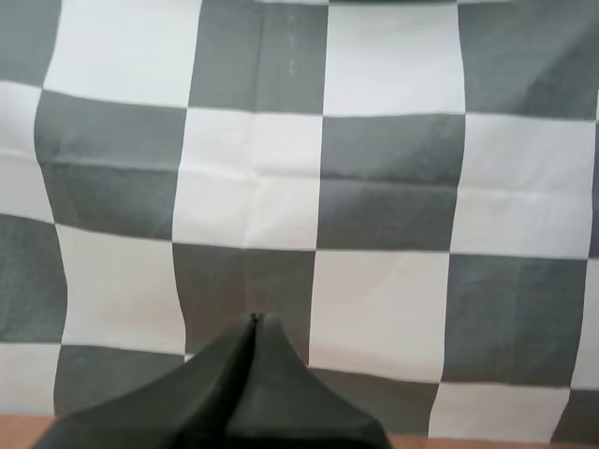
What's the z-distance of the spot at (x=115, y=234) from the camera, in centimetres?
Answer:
42
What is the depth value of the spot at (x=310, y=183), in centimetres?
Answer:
41
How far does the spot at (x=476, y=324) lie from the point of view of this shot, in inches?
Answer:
17
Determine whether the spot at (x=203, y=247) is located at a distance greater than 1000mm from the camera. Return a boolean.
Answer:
False
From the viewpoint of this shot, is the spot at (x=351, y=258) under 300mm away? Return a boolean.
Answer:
False
